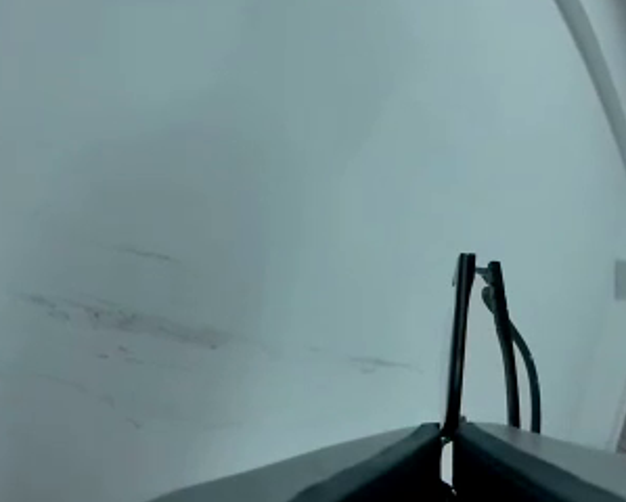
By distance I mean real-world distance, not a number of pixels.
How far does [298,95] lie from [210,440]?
1.416 feet

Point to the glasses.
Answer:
[461, 344]

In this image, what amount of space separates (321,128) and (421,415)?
510mm

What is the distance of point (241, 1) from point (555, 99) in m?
0.809

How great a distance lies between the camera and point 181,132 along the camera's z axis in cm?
34.1

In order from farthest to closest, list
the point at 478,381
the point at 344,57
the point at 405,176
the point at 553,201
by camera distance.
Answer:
the point at 553,201
the point at 478,381
the point at 405,176
the point at 344,57

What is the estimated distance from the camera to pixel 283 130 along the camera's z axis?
1.262 feet

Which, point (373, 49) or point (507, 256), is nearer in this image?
point (373, 49)

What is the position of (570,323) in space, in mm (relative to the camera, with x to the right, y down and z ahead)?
(852, 251, 808)

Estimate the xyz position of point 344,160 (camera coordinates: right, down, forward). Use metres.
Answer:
(0.038, -0.121, 0.421)

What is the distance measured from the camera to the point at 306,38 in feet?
1.241

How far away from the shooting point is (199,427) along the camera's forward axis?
14.58 inches

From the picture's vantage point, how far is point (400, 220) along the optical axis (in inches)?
18.47

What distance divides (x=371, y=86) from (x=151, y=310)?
38.9cm

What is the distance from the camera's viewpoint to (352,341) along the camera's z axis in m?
0.451

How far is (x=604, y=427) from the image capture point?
2.947 ft

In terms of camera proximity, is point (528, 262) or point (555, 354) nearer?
point (528, 262)

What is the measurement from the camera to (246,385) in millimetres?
392
